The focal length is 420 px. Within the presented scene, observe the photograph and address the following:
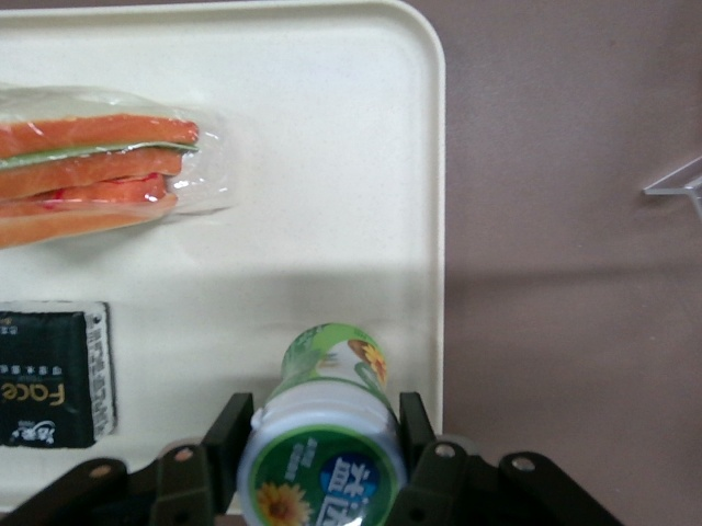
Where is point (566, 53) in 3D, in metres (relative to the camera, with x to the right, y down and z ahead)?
(0.105, -0.105, 0.209)

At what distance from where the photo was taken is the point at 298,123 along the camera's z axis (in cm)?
21.7

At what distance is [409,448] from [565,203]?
16.1cm

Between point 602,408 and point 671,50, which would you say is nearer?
point 671,50

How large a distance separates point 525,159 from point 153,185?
7.34 inches

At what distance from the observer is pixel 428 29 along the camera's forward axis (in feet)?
0.68

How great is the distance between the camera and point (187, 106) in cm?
21.7

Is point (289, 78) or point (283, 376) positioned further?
point (289, 78)

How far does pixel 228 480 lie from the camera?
12.0cm

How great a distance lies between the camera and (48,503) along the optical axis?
0.09 metres

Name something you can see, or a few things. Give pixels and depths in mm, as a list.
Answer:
- tray (329,219): 222 mm
- wrapped sandwich (99,175): 176 mm
- black packet (49,375): 210 mm
- green gum (326,422): 127 mm

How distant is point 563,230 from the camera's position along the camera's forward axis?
220 mm

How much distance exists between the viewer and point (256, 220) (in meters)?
0.22

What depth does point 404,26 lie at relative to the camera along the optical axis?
0.21 m

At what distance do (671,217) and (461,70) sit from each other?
0.13 meters

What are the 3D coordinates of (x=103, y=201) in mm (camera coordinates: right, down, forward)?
(-109, -27, 181)

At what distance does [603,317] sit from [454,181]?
10.8 centimetres
